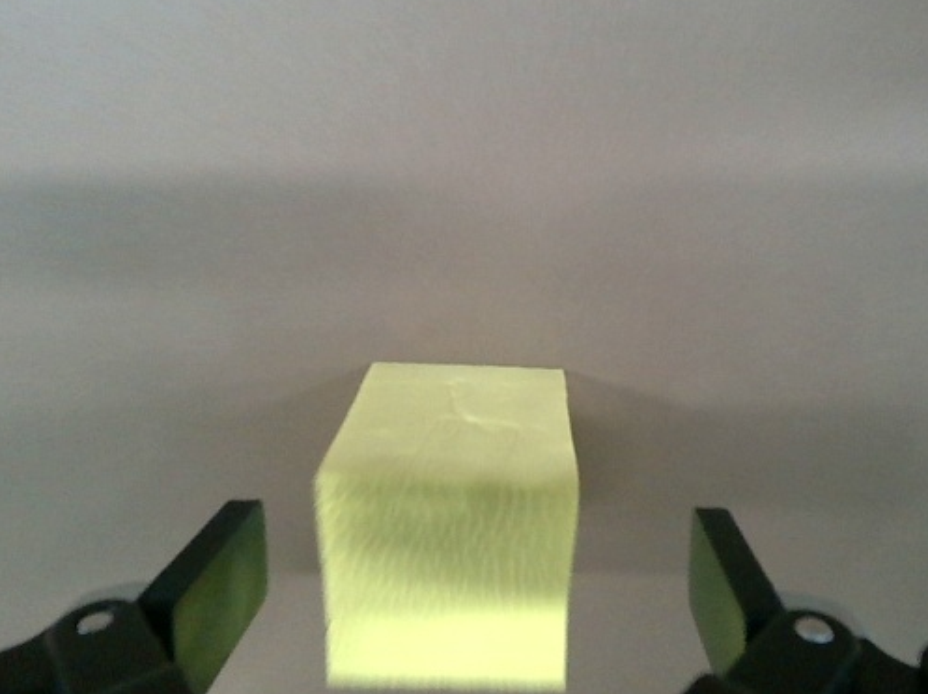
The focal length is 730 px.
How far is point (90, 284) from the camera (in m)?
0.213
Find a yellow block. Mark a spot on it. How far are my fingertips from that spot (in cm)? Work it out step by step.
Where the fingertips would meet: pixel (479, 544), depth ≈ 16.4 cm
Yellow block: pixel (447, 478), depth ≈ 16.8 cm
Ahead = object depth - fingertip depth = 16.8 - 16.4 = 0.4 cm
Right of the fingertips ≈ -0.8 cm
Down from the fingertips ≈ -1.4 cm
Distance = √(ahead² + right² + down²) = √(0.4² + (-0.8)² + (-1.4)²) = 1.7 cm
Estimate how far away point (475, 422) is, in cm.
19.3
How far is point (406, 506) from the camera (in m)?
0.166
